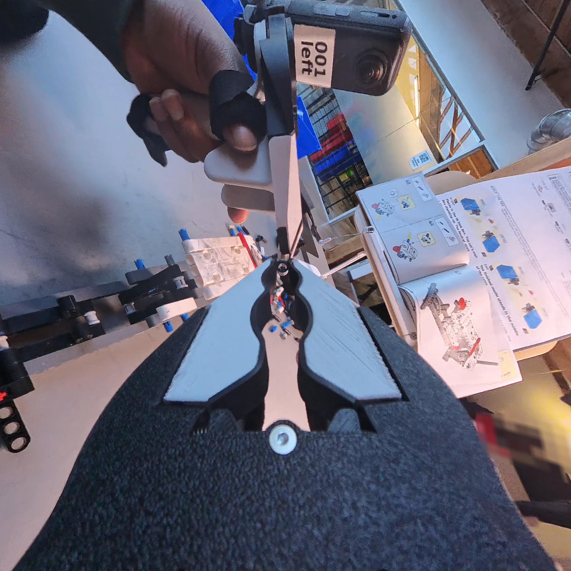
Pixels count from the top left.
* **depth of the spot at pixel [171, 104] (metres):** 0.16
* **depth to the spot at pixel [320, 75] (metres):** 0.19
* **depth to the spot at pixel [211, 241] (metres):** 0.17
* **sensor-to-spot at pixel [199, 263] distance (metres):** 0.15
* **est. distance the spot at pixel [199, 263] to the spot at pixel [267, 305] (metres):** 0.07
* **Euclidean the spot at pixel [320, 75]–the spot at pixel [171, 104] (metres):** 0.12
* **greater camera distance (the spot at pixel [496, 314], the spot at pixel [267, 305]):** spot at pixel [496, 314]
